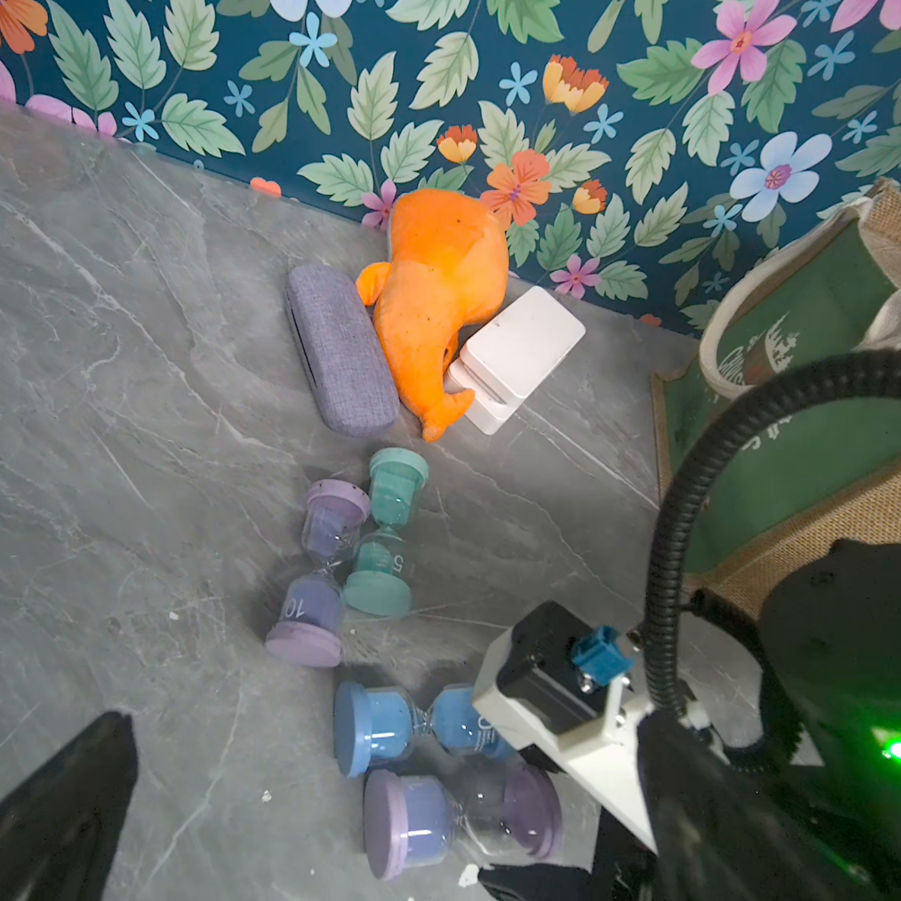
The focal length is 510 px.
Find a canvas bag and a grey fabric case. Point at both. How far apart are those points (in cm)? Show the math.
Canvas bag: pixel (868, 470), depth ~ 32.1 cm
Grey fabric case: pixel (339, 345), depth ~ 39.1 cm
Gap across the image ~ 35.1 cm
Depth gap = 39.1 - 32.1 = 7.0 cm
Straight-line distance = sqrt(gap across the image**2 + depth gap**2) = sqrt(35.1**2 + 7.0**2) = 35.8 cm
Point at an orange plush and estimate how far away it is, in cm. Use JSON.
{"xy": [441, 282], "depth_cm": 42.4}
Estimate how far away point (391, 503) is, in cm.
35.9
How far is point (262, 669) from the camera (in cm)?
29.8
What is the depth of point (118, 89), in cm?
46.6
